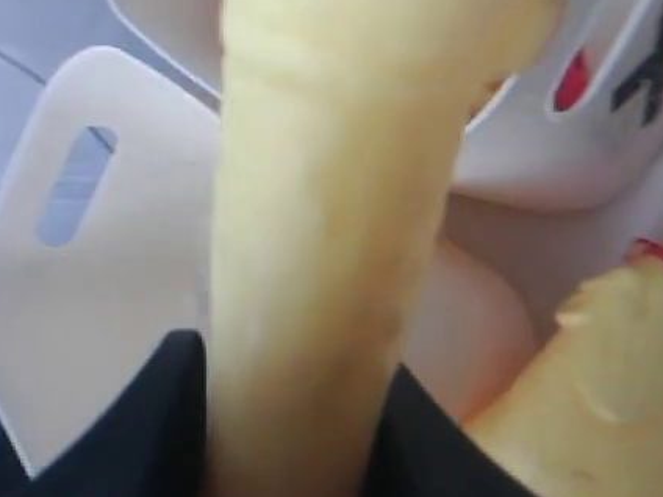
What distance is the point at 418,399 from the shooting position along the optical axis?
0.098 metres

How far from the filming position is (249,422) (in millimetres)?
87

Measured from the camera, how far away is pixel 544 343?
33.6 centimetres

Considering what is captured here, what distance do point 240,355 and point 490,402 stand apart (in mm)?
217

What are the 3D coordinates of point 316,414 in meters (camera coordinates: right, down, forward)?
(-0.002, 0.018, 0.085)

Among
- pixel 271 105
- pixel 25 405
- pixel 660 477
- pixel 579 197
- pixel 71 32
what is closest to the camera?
pixel 271 105

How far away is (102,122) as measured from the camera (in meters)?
0.402

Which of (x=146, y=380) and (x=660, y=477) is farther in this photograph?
(x=660, y=477)

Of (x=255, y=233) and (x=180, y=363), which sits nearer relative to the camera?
(x=255, y=233)

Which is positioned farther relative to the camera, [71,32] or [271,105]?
[71,32]

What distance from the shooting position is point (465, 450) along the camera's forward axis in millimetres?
88

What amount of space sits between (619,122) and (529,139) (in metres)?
0.053

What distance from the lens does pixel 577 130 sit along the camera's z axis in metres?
0.267

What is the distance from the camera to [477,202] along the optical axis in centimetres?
37.9

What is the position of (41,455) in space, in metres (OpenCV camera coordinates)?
(-0.131, 0.093, 0.350)

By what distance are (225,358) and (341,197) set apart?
24mm

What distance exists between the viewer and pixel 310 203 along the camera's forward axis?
0.254 feet

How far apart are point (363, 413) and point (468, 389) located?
202 mm

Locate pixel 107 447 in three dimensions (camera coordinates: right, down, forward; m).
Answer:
(-0.024, 0.021, 0.083)

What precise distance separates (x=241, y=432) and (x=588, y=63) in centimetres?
21.3

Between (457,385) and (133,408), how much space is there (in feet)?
0.664

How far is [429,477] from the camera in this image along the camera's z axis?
8.1cm

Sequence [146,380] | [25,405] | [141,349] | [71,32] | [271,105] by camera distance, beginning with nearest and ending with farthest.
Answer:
[271,105] < [146,380] < [25,405] < [141,349] < [71,32]
